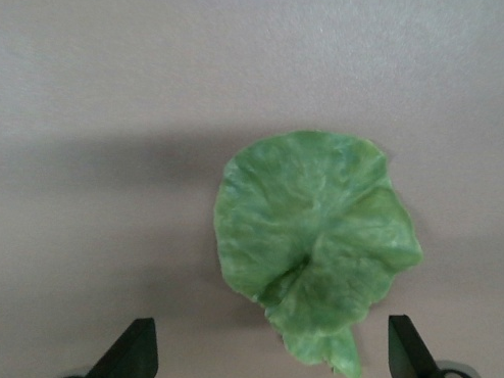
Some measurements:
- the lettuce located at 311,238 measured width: 11 cm
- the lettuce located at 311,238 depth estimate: 21 cm
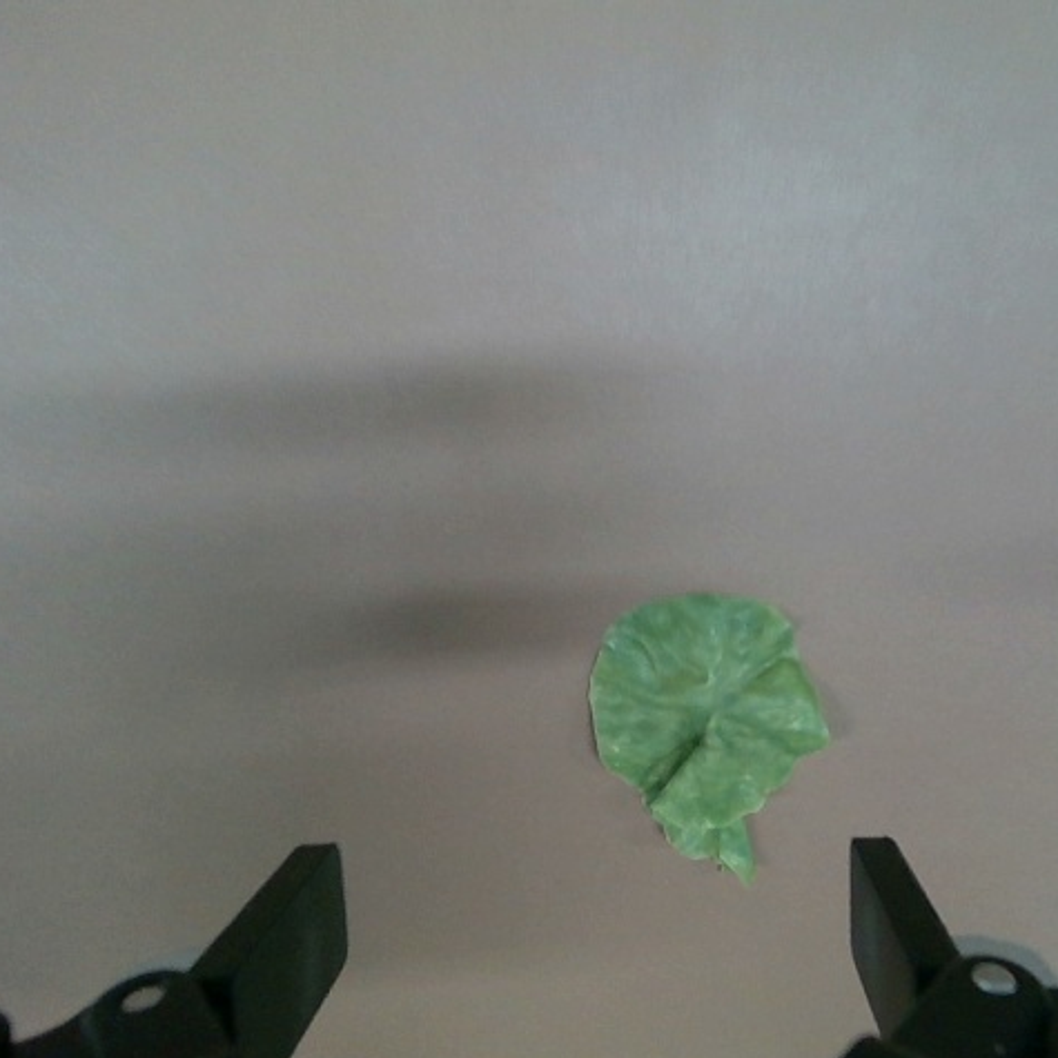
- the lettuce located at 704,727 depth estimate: 40 cm
